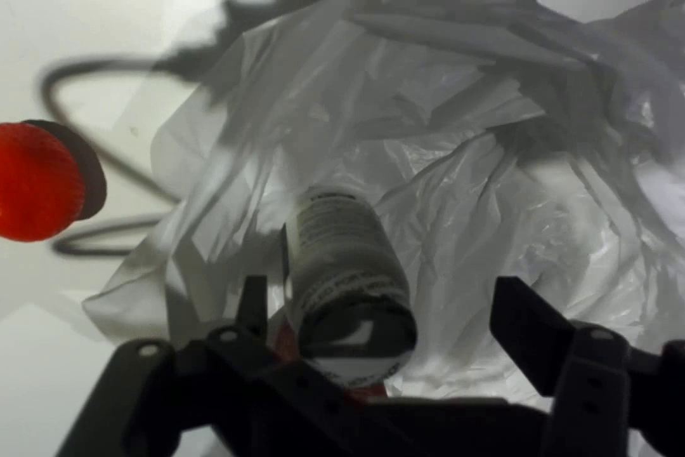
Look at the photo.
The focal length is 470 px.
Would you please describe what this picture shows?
A dark gripper reaches toward a bottle-like object with printed text lying on a crumpled, translucent white plastic bag, with a round red object off to the left on a white surface.
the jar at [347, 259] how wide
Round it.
about 4 centimetres
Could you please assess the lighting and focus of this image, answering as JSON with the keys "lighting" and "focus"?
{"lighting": "dim and uneven, with visible shadows", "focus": "somewhat soft and blurry"}
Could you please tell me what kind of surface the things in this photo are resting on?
They are on a smooth, white surface, part of which is covered by a crumpled plastic bag.
